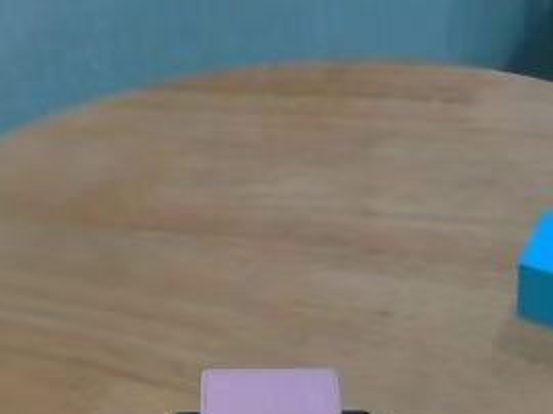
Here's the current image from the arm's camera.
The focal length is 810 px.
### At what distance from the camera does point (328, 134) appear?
Its depth is about 42.3 centimeters.

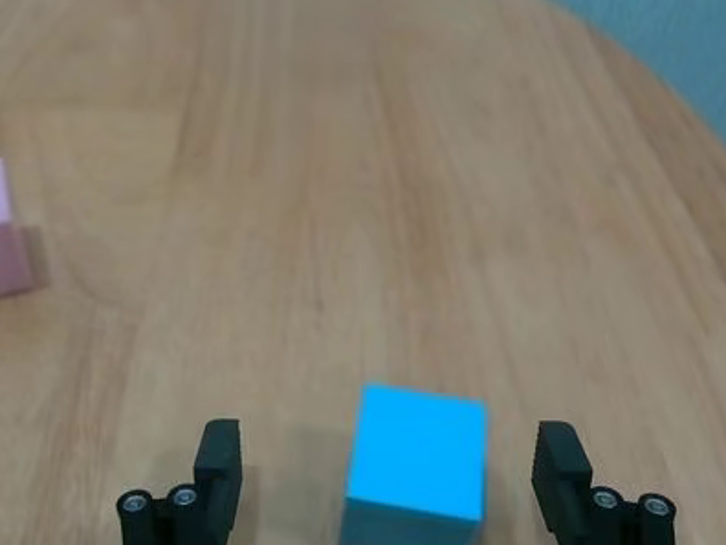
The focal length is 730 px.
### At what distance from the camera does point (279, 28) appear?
Its depth is about 34.6 centimeters.

